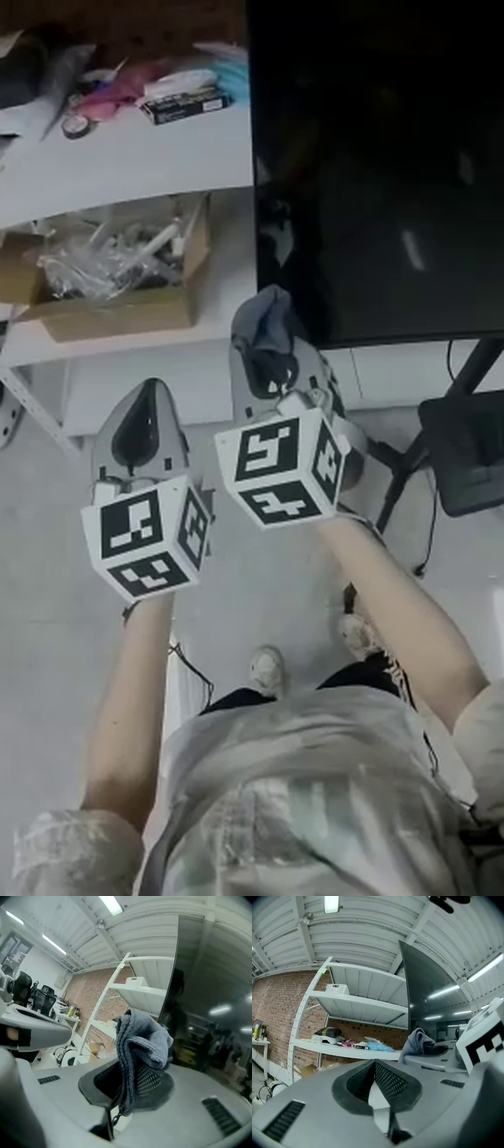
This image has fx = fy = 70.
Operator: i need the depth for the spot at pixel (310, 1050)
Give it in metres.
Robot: 0.842
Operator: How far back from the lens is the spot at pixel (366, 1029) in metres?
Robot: 1.198
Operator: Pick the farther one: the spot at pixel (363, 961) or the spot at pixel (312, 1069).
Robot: spot at pixel (363, 961)
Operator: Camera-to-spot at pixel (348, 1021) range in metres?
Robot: 1.134
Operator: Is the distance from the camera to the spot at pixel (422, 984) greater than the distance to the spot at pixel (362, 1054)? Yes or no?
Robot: no
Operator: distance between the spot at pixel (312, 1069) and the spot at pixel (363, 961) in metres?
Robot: 2.144
